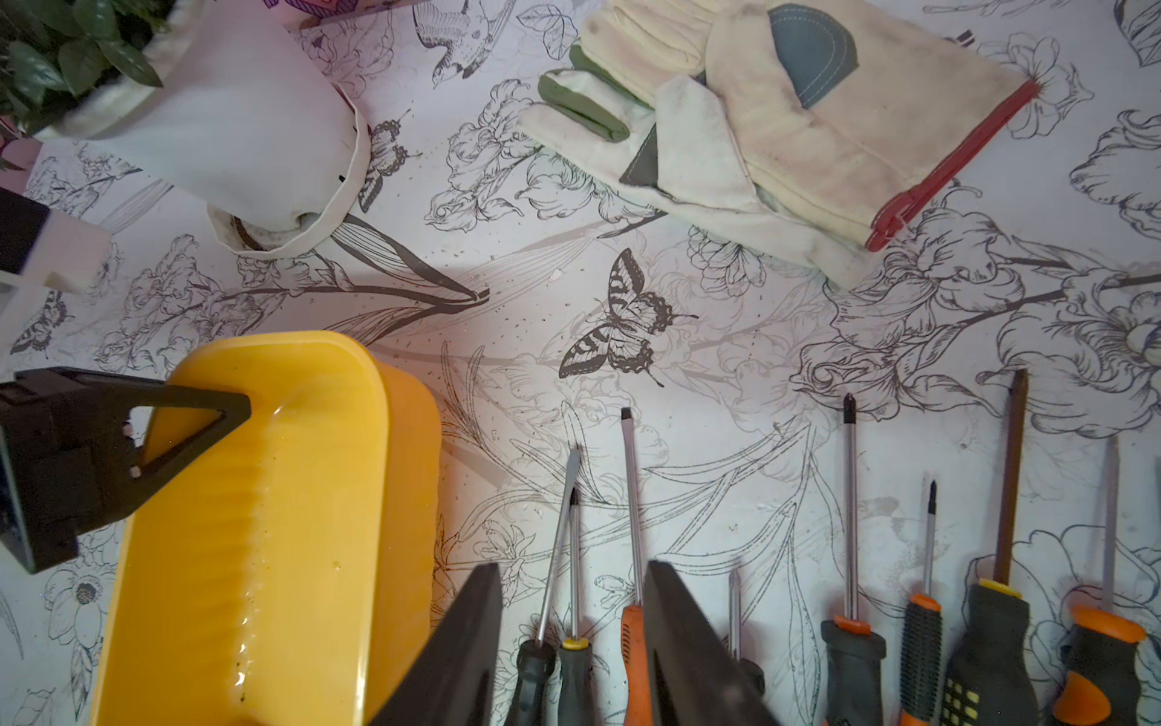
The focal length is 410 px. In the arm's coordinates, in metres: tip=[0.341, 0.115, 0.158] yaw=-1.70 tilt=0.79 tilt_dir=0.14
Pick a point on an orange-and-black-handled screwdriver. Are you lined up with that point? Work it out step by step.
Orange-and-black-handled screwdriver: pixel (921, 621)
Where the gripper would land if lowered vertically: (638, 530)
Gap right in the image: about 0.127 m
Gap up in the image: about -0.032 m
Image right, in the arm's axes = (cos(yaw), sin(yaw)) = (cos(-1.70), sin(-1.70)) = (-0.129, -0.992)
Image up, in the arm's axes = (-sin(yaw), cos(yaw)) = (0.992, -0.129)
Move = gap right * image right + gap up * image up = 0.127 * (-0.129, -0.992) + (-0.032) * (0.992, -0.129) = (-0.048, -0.122) m
Goal = tip + move = (0.341, 0.115) + (-0.048, -0.122) = (0.293, -0.007) m
Distance to move = sqrt((-0.048)^2 + (-0.122)^2) = 0.131 m
Lined up (within 0.02 m)? 0.131 >= 0.02, so no
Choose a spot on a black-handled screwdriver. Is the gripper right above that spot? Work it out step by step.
Black-handled screwdriver: pixel (574, 684)
Where the gripper would land if lowered vertically: (638, 530)
Gap right in the image: about -0.034 m
Gap up in the image: about -0.070 m
Image right, in the arm's axes = (cos(yaw), sin(yaw)) = (cos(-1.70), sin(-1.70)) = (-0.129, -0.992)
Image up, in the arm's axes = (-sin(yaw), cos(yaw)) = (0.992, -0.129)
Move = gap right * image right + gap up * image up = -0.034 * (-0.129, -0.992) + (-0.070) * (0.992, -0.129) = (-0.065, 0.043) m
Goal = tip + move = (0.341, 0.115) + (-0.065, 0.043) = (0.276, 0.158) m
Distance to move = sqrt((-0.065)^2 + 0.043^2) = 0.078 m
Lined up (within 0.02 m)? 0.078 >= 0.02, so no
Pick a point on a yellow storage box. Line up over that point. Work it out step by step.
Yellow storage box: pixel (272, 596)
Where the gripper would land if lowered vertically: (638, 530)
Gap right in the image: about -0.244 m
Gap up in the image: about -0.045 m
Image right, in the arm's axes = (cos(yaw), sin(yaw)) = (cos(-1.70), sin(-1.70)) = (-0.129, -0.992)
Image up, in the arm's axes = (-sin(yaw), cos(yaw)) = (0.992, -0.129)
Move = gap right * image right + gap up * image up = -0.244 * (-0.129, -0.992) + (-0.045) * (0.992, -0.129) = (-0.013, 0.248) m
Goal = tip + move = (0.341, 0.115) + (-0.013, 0.248) = (0.328, 0.363) m
Distance to move = sqrt((-0.013)^2 + 0.248^2) = 0.248 m
Lined up to begin with (within 0.02 m)? 0.248 >= 0.02, so no
